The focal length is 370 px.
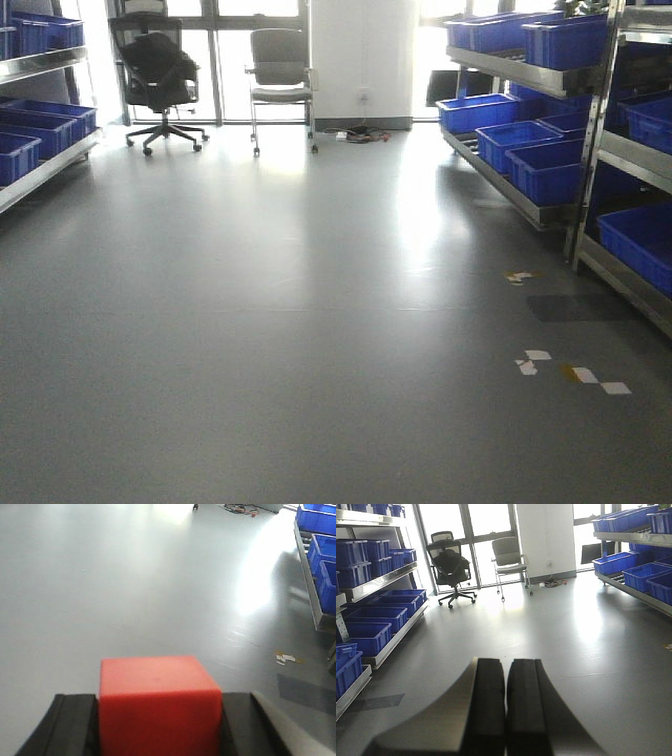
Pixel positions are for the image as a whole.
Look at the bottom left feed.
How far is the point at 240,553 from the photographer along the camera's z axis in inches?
118.37

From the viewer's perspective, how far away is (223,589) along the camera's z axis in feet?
7.951

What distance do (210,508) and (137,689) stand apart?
3.893 meters

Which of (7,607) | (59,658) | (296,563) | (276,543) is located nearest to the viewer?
(59,658)

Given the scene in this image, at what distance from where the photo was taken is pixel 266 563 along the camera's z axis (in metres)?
2.962

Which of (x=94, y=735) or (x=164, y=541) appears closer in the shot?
(x=94, y=735)

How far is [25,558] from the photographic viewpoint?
2133 millimetres

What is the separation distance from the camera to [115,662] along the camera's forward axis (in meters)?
0.117

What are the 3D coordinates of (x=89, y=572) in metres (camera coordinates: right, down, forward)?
(-0.465, -0.346, 2.204)

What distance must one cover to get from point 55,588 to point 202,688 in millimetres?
1989

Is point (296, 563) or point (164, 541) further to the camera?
point (296, 563)

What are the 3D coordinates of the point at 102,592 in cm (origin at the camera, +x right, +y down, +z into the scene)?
(-36.2, -20.9, 205.9)

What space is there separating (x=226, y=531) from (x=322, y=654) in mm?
1639

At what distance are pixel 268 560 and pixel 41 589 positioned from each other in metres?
1.859

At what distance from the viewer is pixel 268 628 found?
2.175 metres

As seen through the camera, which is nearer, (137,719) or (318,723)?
(137,719)

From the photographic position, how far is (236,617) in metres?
2.186

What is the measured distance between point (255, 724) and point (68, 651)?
1.587 meters

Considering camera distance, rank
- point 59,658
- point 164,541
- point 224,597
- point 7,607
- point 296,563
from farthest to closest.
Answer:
point 296,563, point 164,541, point 224,597, point 7,607, point 59,658

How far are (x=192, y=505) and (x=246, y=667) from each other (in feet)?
7.782

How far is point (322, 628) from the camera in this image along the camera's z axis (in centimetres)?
200.0

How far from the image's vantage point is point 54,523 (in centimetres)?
262.1

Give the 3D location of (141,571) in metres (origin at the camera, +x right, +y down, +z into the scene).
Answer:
(-0.170, -0.376, 2.371)
